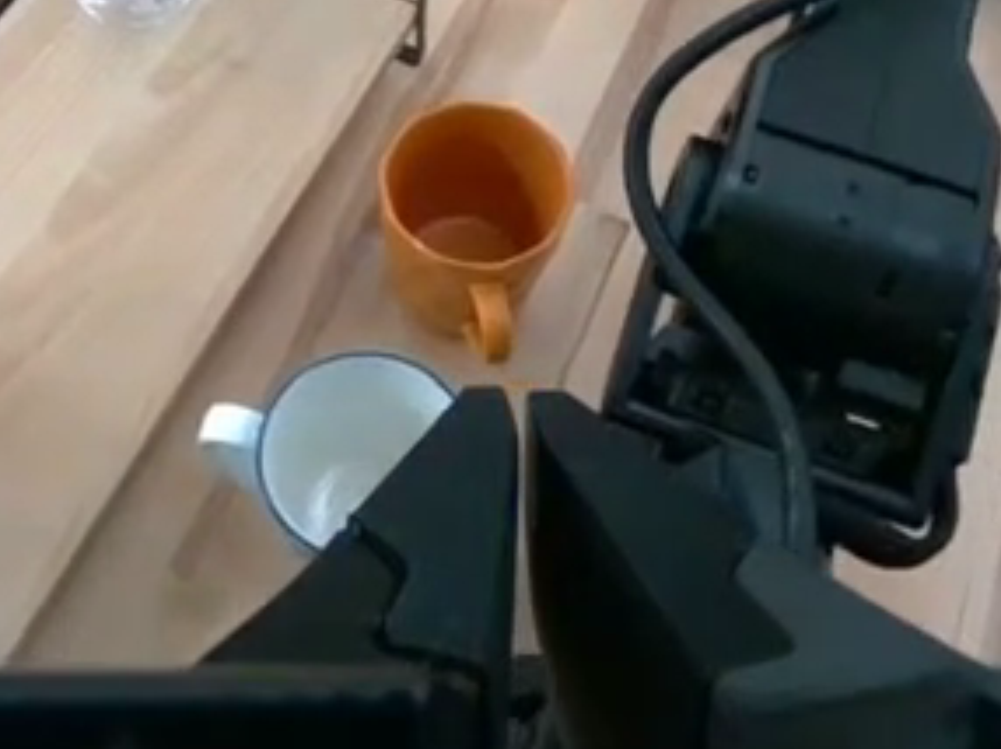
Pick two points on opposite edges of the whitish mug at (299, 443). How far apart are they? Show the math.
True span ≈ 7.6 cm
Endpoints: (252, 493), (385, 354)
Span in pixels = √((385 - 252)² + (493 - 354)²) = 192 px
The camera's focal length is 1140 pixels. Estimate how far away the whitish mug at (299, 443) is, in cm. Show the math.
Distance from the camera = focal length · true span / span in pixels = 1140 · 7.6 / 192 = 45.1 cm
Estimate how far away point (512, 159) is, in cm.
55.0
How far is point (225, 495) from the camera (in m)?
0.536
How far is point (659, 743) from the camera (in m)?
0.066
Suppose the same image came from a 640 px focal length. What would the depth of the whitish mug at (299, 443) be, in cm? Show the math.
Distance from the camera = focal length · true span / span in pixels = 640 · 7.6 / 192 = 25.3 cm
